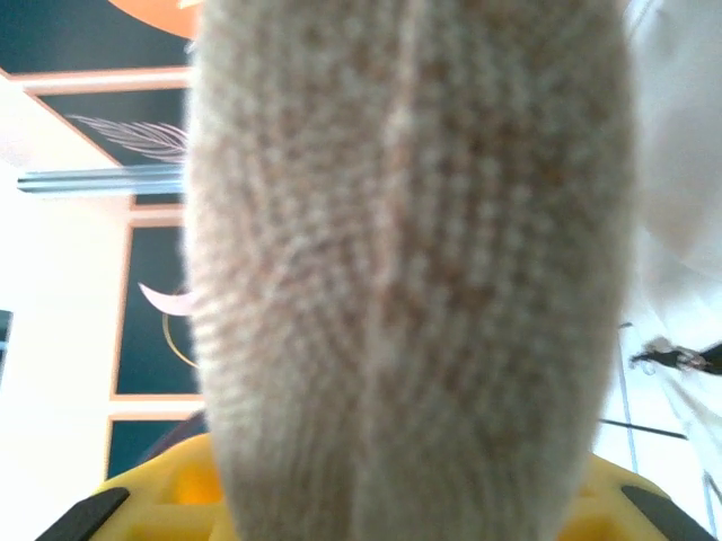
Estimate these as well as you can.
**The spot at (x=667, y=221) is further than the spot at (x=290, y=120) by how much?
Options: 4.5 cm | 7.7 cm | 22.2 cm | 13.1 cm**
22.2 cm

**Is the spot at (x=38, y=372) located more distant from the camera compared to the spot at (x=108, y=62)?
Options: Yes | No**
Yes

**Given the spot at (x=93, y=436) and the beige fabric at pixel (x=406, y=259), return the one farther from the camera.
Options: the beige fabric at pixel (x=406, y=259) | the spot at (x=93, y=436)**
the spot at (x=93, y=436)

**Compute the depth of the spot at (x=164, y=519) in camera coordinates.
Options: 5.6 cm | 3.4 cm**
5.6 cm

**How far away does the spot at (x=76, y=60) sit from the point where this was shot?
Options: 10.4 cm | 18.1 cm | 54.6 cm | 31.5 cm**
54.6 cm

